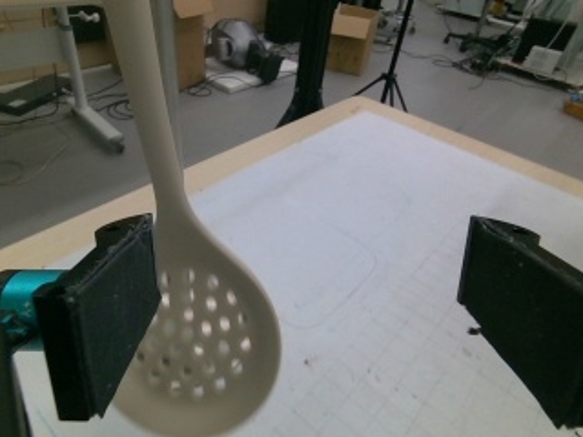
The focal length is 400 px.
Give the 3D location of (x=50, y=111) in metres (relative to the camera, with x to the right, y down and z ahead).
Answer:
(-1.221, -0.539, 1.923)

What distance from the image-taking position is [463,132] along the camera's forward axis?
2.33 m

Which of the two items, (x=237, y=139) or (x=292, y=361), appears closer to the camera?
(x=292, y=361)

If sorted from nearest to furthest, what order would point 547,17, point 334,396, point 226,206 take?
point 334,396 < point 226,206 < point 547,17

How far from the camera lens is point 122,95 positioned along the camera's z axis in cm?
216.1

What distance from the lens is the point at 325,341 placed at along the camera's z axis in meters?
0.35

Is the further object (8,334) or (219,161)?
(219,161)

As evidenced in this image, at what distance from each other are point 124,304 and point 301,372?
0.27 meters

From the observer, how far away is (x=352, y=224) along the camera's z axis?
1.581 ft

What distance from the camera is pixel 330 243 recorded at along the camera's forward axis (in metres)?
0.45

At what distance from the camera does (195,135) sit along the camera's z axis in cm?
189.5

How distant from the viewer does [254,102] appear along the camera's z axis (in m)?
2.26

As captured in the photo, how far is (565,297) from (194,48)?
244.6cm

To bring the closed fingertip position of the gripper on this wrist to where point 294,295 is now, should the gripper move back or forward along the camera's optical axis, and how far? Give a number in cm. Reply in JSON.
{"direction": "forward", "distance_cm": 27.1}

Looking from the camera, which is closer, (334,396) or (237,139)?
(334,396)

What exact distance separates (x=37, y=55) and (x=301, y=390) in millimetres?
1952

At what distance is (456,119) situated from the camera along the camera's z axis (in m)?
2.47

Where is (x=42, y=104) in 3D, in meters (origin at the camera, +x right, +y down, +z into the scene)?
(-1.282, -0.587, 1.958)

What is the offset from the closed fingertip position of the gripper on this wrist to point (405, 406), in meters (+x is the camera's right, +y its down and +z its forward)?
(0.085, 0.140, 0.199)

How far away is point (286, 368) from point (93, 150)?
169.1cm

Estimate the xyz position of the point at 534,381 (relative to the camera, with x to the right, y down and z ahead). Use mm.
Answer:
(45, 30, 76)

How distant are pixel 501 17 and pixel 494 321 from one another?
215.55 inches

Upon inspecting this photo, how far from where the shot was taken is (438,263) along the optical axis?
44.7 cm

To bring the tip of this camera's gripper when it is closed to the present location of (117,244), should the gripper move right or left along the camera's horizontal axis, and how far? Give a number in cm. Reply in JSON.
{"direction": "left", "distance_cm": 4.0}

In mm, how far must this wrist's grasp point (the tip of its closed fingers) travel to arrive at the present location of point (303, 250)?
325

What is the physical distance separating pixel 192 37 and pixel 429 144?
1.90m

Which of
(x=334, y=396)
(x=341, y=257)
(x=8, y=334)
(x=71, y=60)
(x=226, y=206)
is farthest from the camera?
(x=71, y=60)
